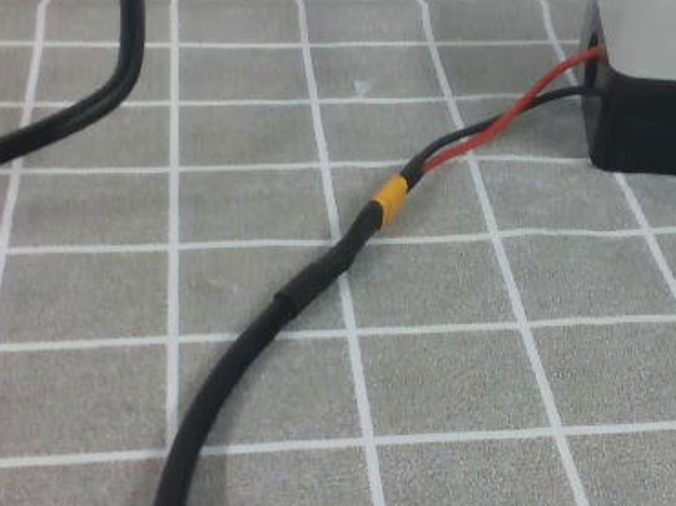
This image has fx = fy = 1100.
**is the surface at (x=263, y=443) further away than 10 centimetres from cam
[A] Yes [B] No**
A

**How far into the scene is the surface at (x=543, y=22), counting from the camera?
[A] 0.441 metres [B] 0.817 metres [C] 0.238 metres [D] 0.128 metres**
A

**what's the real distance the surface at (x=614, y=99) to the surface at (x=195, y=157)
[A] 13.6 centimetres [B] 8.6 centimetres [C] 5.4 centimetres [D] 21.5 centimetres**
A

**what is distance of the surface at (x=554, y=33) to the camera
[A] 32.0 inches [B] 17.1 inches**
B

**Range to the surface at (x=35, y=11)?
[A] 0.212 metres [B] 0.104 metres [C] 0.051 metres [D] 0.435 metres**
D

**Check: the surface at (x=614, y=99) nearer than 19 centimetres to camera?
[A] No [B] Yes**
A

